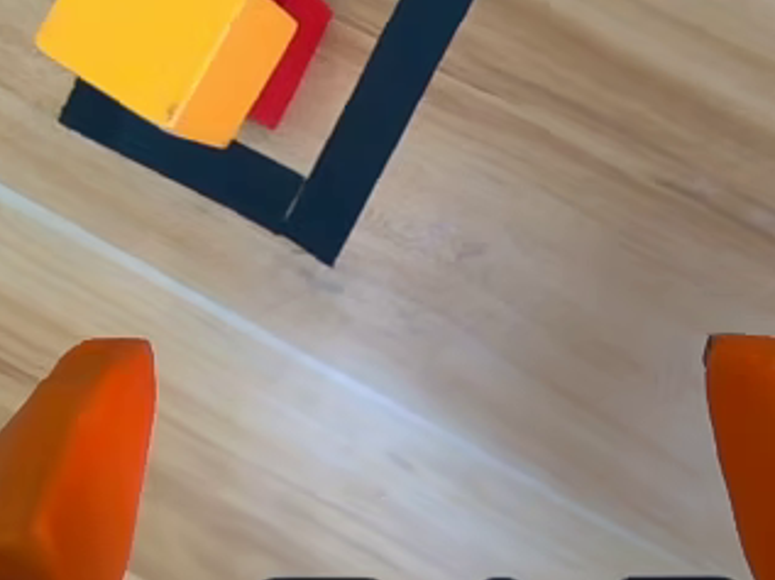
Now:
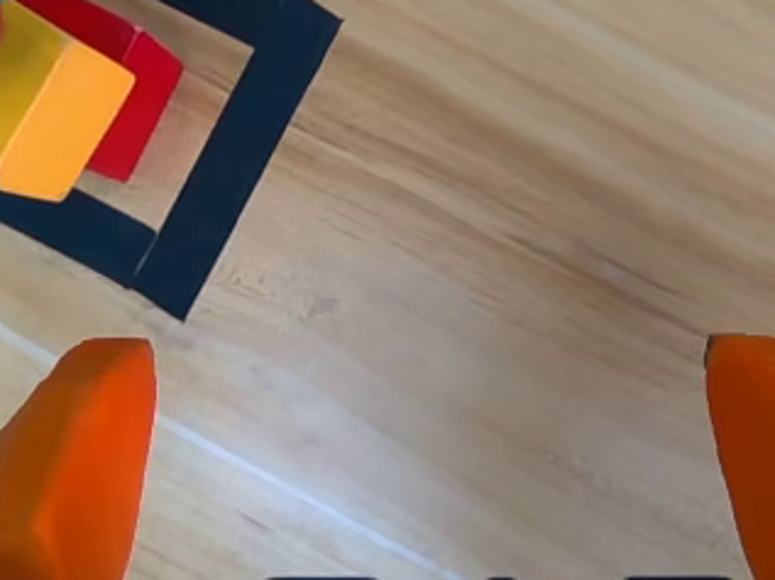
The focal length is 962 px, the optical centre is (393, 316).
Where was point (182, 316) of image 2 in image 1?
[330, 261]
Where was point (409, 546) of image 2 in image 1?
[554, 489]
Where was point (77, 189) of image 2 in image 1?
[236, 137]
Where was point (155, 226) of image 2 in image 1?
[303, 172]
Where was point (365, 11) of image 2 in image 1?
out of view
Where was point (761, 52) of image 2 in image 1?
out of view
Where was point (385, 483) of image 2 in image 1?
[531, 425]
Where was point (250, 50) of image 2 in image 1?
out of view
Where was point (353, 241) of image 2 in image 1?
[500, 186]
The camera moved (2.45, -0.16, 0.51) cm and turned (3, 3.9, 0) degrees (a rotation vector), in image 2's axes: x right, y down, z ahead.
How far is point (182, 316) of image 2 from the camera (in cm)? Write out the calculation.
In image 1: (330, 261)
Lens distortion: small
Without the rotation = (330, 261) rotated by (-3, -3.9, 0) degrees = (264, 311)
Shift in x = 264 - 182 = 82 px
Pixels from centre = 264 - 393 = -129 px
Depth = (focal length × move right - pixels from centre × move ahead) / shift = (962 × 2.45 - (-129) × 0.51) / 82 = (2356.9 - (-65.79)) / 82 = 2422.69 / 82 = 29.5 cm
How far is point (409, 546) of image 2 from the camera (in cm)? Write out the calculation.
In image 1: (554, 489)
Lens distortion: small
Without the rotation = (554, 489) rotated by (-3, -3.9, 0) degrees = (489, 540)
Shift in x = 489 - 409 = 80 px
Pixels from centre = 489 - 393 = 96 px
Depth = (focal length × move right - pixels from centre × move ahead) / shift = (962 × 2.45 - 96 × 0.51) / 80 = (2356.9 - 48.96) / 80 = 2307.94 / 80 = 28.8 cm
